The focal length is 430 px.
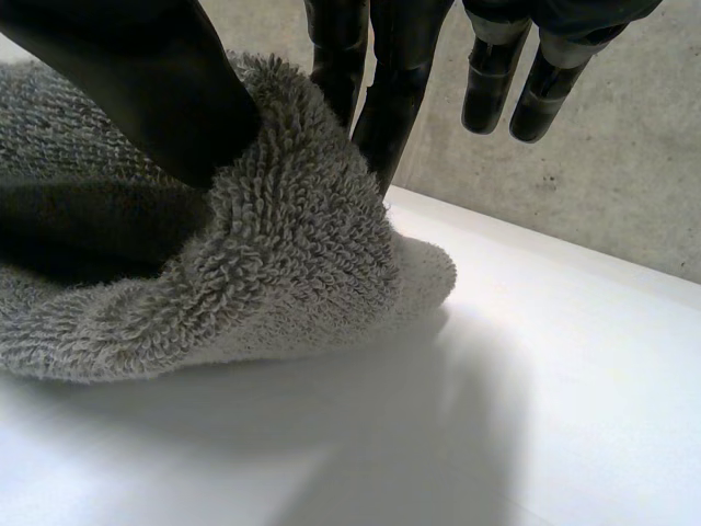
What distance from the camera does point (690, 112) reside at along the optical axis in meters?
0.52

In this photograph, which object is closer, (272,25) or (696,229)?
(696,229)

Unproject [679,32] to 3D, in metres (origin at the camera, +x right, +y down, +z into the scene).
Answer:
(0.395, -0.270, 0.509)

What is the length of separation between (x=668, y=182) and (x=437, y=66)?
1.147ft

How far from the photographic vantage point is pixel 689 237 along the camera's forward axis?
0.55 metres

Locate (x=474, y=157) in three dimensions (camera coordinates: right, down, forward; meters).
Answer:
(0.193, -0.154, 0.650)

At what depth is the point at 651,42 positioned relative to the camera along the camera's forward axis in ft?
1.72

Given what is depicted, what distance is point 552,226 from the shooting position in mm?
618

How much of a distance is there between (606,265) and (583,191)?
0.370ft

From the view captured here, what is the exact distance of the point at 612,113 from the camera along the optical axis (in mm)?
556

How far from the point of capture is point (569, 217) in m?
0.61

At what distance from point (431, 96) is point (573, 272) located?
34.4cm

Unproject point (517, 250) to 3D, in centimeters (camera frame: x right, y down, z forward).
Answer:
(20.7, -1.1, 52.2)

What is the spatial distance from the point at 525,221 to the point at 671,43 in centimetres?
26.9

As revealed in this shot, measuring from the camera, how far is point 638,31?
526 millimetres

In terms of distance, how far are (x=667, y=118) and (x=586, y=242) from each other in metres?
0.18

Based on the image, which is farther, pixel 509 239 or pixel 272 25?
pixel 272 25

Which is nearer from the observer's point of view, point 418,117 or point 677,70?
point 677,70

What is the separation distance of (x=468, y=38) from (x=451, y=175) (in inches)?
7.73

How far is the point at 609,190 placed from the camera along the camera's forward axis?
22.67 inches

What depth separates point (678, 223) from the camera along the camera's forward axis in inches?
21.54
